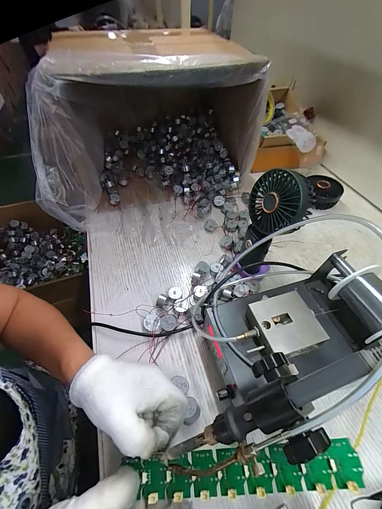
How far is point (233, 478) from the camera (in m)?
0.19
